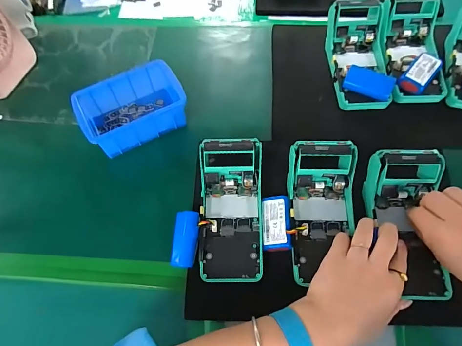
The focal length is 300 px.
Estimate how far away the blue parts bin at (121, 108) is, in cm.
44.8
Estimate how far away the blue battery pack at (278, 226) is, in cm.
37.3
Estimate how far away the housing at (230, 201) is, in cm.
36.7
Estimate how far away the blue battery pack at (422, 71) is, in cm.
44.8
